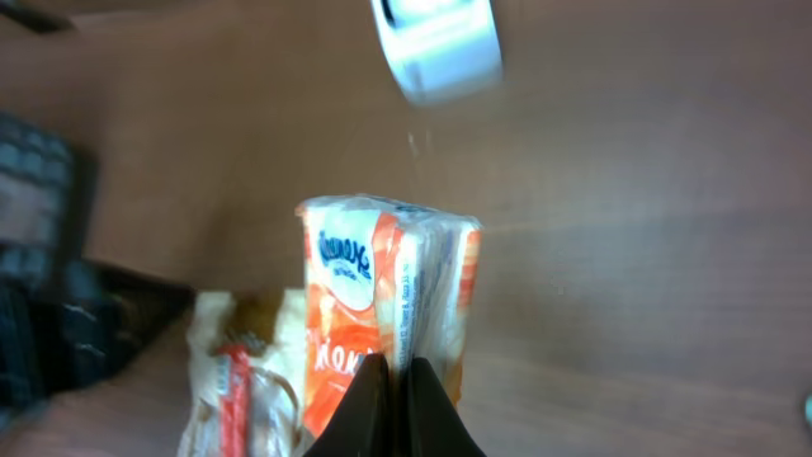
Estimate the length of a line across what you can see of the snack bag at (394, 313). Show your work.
Actual size ~ 4.3 cm
Edge pixels: (308, 316), (466, 312)
Size in pixels = sqrt((466 - 308)**2 + (316 - 312)**2) = 158 px
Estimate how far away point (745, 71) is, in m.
0.280
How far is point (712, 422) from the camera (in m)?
0.255
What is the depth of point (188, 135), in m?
0.475
